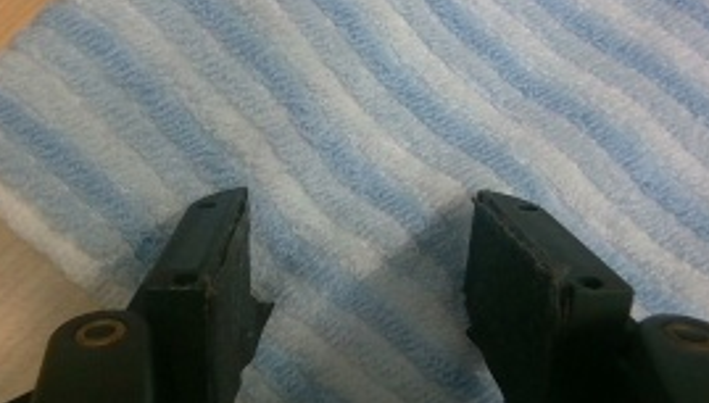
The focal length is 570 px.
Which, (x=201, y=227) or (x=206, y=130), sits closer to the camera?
(x=201, y=227)

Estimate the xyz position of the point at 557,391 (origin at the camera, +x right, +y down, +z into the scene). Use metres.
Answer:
(0.027, 0.025, 0.078)

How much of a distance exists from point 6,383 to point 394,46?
111 mm

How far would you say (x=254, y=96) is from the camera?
0.128 metres

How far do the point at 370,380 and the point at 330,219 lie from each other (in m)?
0.031

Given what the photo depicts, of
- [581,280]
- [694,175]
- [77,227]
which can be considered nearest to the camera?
[581,280]

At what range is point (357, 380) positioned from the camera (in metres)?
0.100

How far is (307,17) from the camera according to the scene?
134 mm

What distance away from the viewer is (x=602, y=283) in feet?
0.250

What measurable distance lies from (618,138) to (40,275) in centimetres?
13.3

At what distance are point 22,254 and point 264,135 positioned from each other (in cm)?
5.7

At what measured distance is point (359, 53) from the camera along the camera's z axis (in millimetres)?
136

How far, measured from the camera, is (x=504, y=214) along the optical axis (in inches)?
3.78

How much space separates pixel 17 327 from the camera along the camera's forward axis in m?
0.107

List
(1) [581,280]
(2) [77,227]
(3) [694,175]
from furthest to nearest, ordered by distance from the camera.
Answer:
(3) [694,175]
(2) [77,227]
(1) [581,280]

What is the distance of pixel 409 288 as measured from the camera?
107 millimetres

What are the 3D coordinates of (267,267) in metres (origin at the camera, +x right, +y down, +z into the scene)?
(-0.016, 0.012, 0.105)

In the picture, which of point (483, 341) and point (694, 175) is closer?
point (483, 341)

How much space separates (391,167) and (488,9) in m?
0.050

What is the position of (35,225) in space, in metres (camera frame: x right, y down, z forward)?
(-0.065, 0.005, 0.111)

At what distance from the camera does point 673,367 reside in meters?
0.066

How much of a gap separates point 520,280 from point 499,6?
0.282ft
